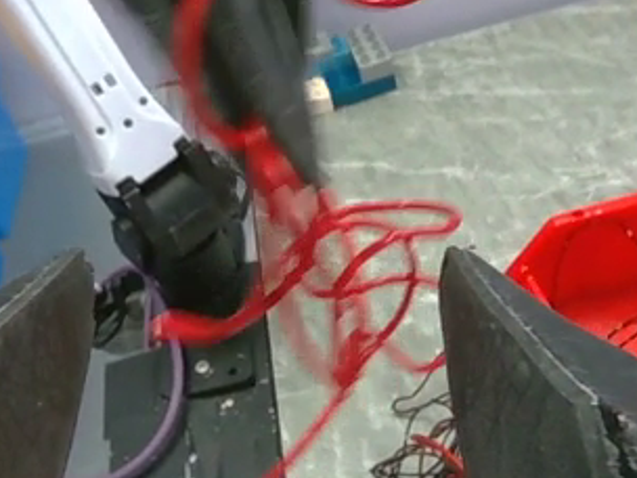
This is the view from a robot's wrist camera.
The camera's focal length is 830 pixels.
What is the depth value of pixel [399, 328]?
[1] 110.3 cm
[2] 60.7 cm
[2]
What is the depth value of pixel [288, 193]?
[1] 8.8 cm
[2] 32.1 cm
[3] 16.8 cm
[3]
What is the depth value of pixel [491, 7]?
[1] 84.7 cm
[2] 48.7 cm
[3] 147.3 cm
[1]
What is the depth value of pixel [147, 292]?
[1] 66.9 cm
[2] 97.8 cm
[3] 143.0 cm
[1]
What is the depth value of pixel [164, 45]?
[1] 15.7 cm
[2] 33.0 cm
[1]
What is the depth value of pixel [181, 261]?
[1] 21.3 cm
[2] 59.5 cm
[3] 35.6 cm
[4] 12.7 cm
[2]
